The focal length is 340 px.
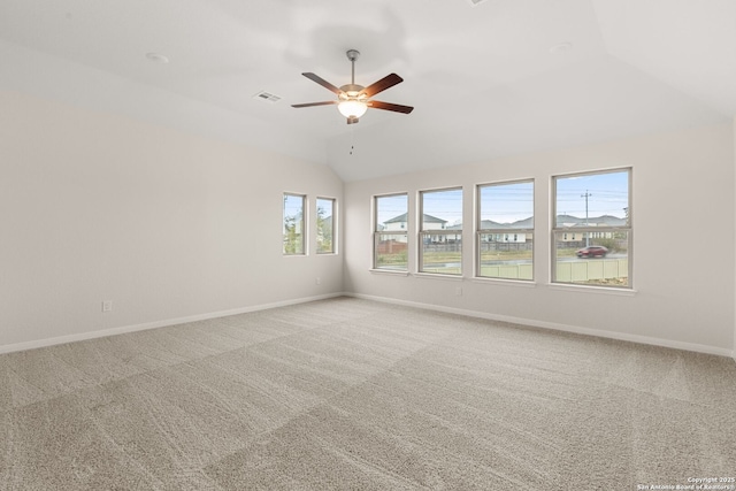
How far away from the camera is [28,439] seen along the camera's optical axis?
2033mm

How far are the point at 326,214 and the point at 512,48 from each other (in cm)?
455

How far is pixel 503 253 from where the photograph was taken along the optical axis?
5312mm

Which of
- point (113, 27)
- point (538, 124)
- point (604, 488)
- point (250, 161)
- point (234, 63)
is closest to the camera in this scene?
point (604, 488)

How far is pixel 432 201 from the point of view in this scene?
240 inches

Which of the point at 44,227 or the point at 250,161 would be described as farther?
the point at 250,161

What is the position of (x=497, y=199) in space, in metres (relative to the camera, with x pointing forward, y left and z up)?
(5.33, -2.01, 0.71)

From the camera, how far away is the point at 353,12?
9.13 feet

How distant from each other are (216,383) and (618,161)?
4.99 m

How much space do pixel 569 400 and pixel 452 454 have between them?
1.25 metres

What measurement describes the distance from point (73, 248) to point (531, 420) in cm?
489

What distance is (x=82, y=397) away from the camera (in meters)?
2.60

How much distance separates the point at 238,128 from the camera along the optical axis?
5.23 meters

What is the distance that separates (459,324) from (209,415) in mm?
3464

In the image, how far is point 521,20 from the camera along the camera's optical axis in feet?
9.26

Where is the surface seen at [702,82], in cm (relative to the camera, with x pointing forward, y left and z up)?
(306, -298, 146)

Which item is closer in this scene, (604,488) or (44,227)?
(604,488)

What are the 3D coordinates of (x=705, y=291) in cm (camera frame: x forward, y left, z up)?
(365, -359, -49)

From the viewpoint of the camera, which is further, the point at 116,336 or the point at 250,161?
the point at 250,161

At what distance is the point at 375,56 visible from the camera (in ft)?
11.2

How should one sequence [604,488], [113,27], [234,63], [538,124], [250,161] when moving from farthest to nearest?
[250,161] → [538,124] → [234,63] → [113,27] → [604,488]

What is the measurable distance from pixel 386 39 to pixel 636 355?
13.3 feet

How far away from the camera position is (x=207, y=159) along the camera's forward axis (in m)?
5.07
